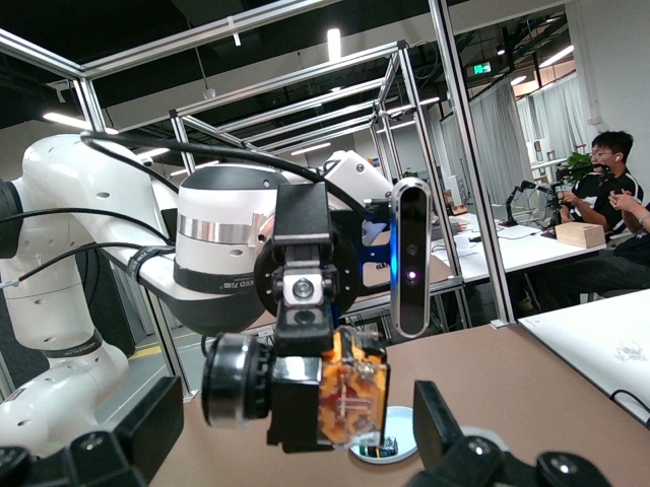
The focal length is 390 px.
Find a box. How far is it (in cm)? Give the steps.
Location: (585, 235)
Edges: (557, 235), (603, 235)
Size in pixels = 603 − 557 = 46 px
Actual size ≈ 25.9 cm
Depth = focal length × actual size / size in pixels = 390 × 25.9 / 46 = 219.6 cm
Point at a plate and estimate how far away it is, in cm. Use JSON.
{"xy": [398, 415], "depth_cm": 92.2}
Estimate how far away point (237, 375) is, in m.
0.176
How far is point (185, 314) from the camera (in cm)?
35.4
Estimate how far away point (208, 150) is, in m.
0.282
